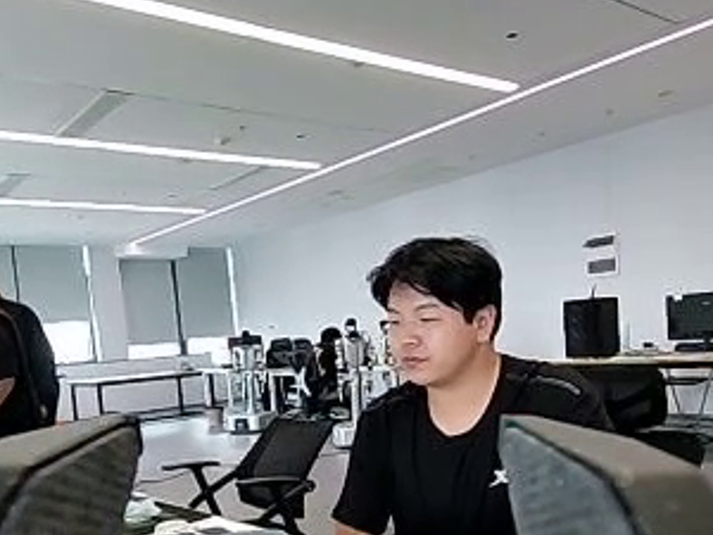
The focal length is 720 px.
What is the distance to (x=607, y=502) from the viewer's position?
6.8 cm

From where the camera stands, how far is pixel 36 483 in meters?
0.07

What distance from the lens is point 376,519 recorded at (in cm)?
111.5

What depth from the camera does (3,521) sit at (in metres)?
0.06

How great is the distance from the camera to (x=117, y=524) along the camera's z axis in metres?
0.09

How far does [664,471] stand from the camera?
71 mm

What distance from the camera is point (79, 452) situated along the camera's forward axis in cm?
7.6

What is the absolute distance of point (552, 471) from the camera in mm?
80
